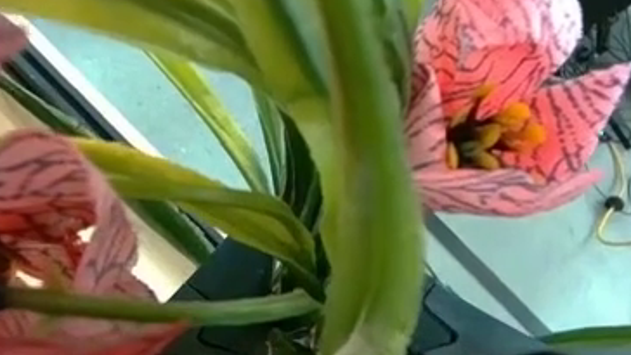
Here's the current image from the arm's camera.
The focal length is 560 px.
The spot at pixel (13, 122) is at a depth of 14 in.
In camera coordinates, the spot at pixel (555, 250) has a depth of 80 in.
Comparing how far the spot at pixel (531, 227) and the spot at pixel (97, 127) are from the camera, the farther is the spot at pixel (531, 227).
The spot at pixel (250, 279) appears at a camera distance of 3 in.
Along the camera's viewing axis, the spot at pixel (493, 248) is 74 in out.
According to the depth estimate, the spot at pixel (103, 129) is 14 in from the camera.
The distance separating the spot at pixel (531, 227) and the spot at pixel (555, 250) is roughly 5 in.
